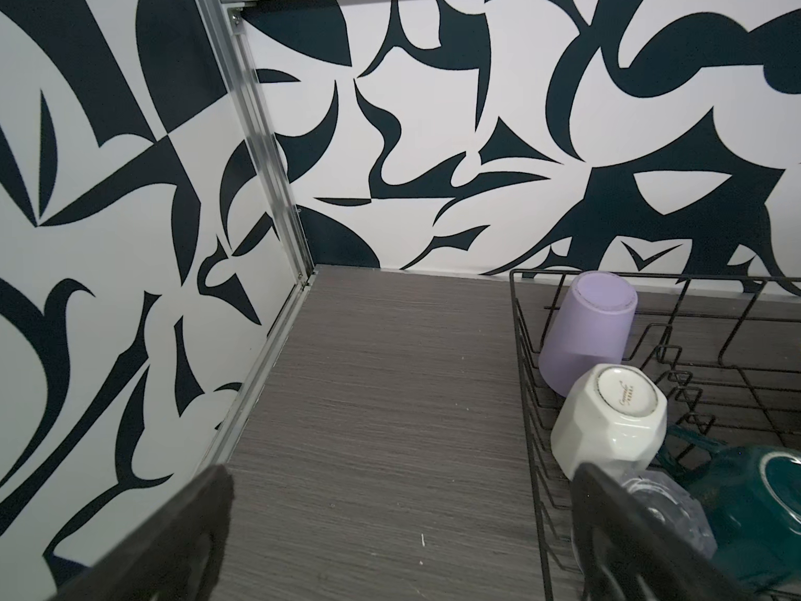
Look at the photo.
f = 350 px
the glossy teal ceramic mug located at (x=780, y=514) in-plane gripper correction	24.9 centimeters right, 13.7 centimeters down
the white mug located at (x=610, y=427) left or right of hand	Right
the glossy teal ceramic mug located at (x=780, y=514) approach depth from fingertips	7.7 centimeters
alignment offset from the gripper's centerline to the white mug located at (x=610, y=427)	17.2 centimeters right, 13.1 centimeters down
